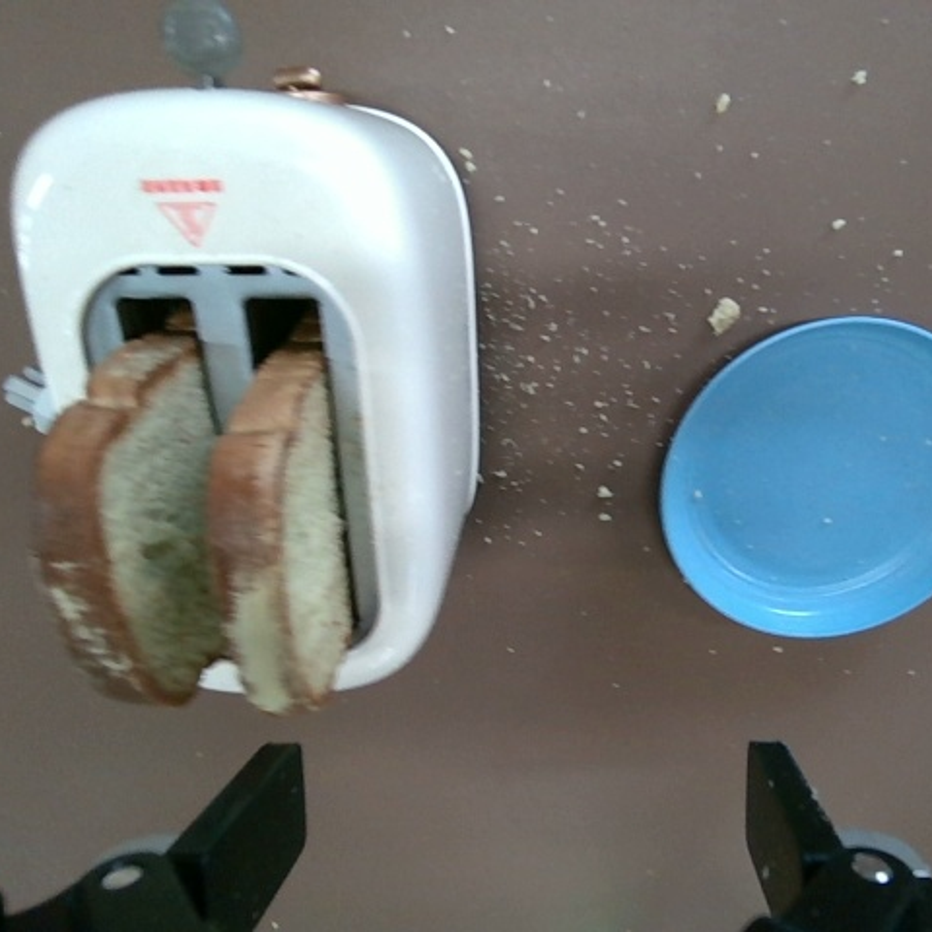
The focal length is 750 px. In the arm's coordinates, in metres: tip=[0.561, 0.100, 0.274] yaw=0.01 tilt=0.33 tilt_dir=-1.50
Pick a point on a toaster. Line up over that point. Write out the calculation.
Toaster: pixel (406, 389)
Spot straight below the gripper: (544, 383)
Error right in the image ≈ -0.044 m
Error up in the image ≈ 0.046 m
Image right, in the arm's axes = (cos(yaw), sin(yaw)) = (cos(0.01), sin(0.01)) = (1.000, 0.010)
Image up, in the arm's axes = (-sin(yaw), cos(yaw)) = (-0.010, 1.000)
Move = error right · image right + error up · image up = -0.044 · (1.000, 0.010) + 0.046 · (-0.010, 1.000) = (-0.044, 0.046) m
Target = tip + move = (0.561, 0.100) + (-0.044, 0.046) = (0.517, 0.146) m
Length of the move = √((-0.044)² + 0.046²) = 0.064 m
Lined up before the move (within 0.02 m)? 0.064 ≥ 0.02, so no
